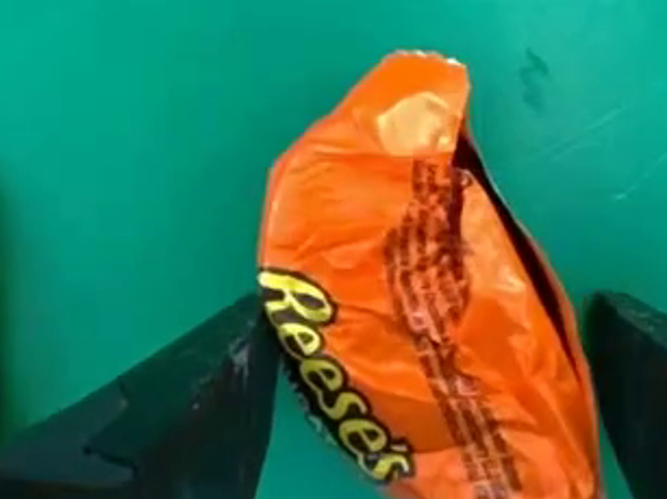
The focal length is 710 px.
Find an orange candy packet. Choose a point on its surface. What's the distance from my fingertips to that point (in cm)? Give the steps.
Where the fingertips would meet: pixel (441, 328), depth ≈ 10.9 cm
Orange candy packet: pixel (413, 298), depth ≈ 8.7 cm
Forward = object depth - fingertip depth = 8.7 - 10.9 = -2.2 cm
Right of the fingertips ≈ -0.6 cm
Down from the fingertips ≈ -0.7 cm
Total distance = √(forward² + right² + down²) = √((-2.2)² + (-0.6)² + (-0.7)²) = 2.4 cm
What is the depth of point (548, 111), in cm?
10.3
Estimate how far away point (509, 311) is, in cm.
8.6
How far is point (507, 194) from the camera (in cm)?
10.5
